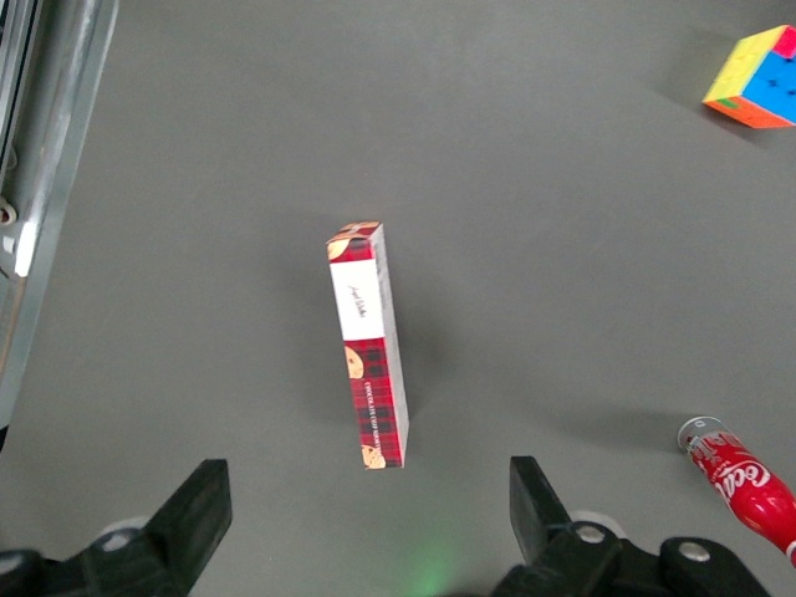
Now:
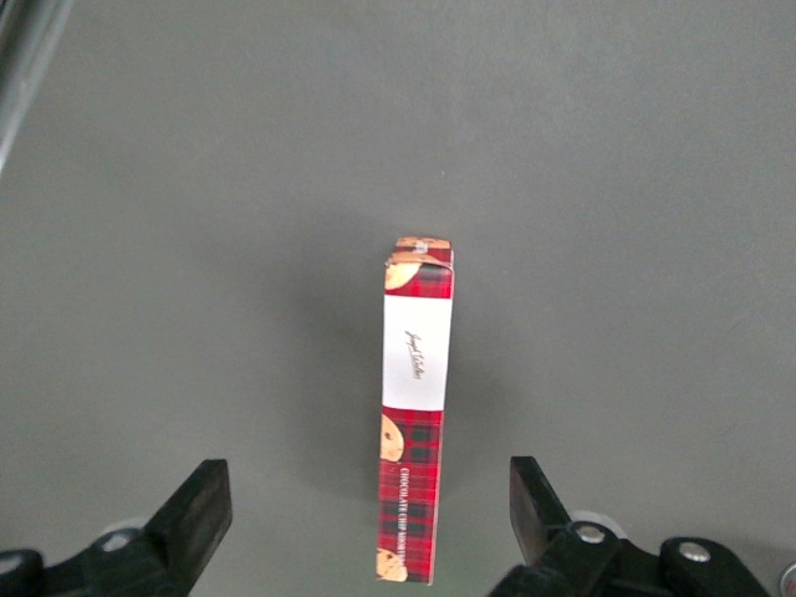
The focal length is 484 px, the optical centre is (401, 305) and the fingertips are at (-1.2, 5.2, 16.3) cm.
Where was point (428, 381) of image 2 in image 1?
[370, 317]
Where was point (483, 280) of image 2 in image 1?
[408, 245]
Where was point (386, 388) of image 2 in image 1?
[343, 328]
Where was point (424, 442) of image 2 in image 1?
[377, 360]
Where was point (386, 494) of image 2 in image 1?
[358, 403]
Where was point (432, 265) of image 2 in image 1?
[357, 238]
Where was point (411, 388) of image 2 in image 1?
[360, 324]
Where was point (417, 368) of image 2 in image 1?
[361, 310]
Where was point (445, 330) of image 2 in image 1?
[375, 280]
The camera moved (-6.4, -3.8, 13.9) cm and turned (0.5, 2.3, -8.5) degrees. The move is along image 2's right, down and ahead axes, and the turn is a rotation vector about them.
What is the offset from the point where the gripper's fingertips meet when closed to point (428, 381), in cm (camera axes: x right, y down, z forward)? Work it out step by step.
Match in image 1: (370, 317)
Lens distortion: small
With the camera's turn undone = (370, 317) rotated by (-0.5, -2.3, 8.5) degrees = (349, 315)
Shift in x = 349 - 428 = -79 px
Pixels from centre = 349 - 401 = -52 px
Depth = (focal length * move right - pixels from centre * move ahead) / shift = (484 * (-6.4) - (-52) * 13.9) / (-79) = (-3097.6 - (-722.8)) / (-79) = -2374.8 / (-79) = 30.1 cm
Right of the camera = (x - centre x) * depth / focal length = (428 - 401) * 30.1 / 484 = 1.7 cm
Down from the camera = (y - centre y) * depth / focal length = (381 - 305) * 30.1 / 484 = 4.7 cm
Offset = (right, down, depth) - fingertips = (1.7, 4.7, 30.1) - (-1.2, 5.2, 16.3) = (2.9, -0.5, 13.8) cm
Between the fingers? no
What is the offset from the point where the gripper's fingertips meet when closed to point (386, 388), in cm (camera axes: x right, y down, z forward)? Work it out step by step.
Match in image 1: (343, 328)
Lens distortion: small
With the camera's turn undone = (343, 328) rotated by (-0.5, -2.3, 8.5) degrees = (320, 322)
Shift in x = 320 - 386 = -66 px
Pixels from centre = 320 - 401 = -81 px
Depth = (focal length * move right - pixels from centre * move ahead) / shift = (484 * (-6.4) - (-81) * 13.9) / (-66) = (-3097.6 - (-1125.9)) / (-66) = -1971.7 / (-66) = 29.9 cm
Right of the camera = (x - centre x) * depth / focal length = (386 - 401) * 29.9 / 484 = -0.9 cm
Down from the camera = (y - centre y) * depth / focal length = (388 - 305) * 29.9 / 484 = 5.1 cm
Offset = (right, down, depth) - fingertips = (-0.9, 5.1, 29.9) - (-1.2, 5.2, 16.3) = (0.3, -0.1, 13.6) cm
Between the fingers? no
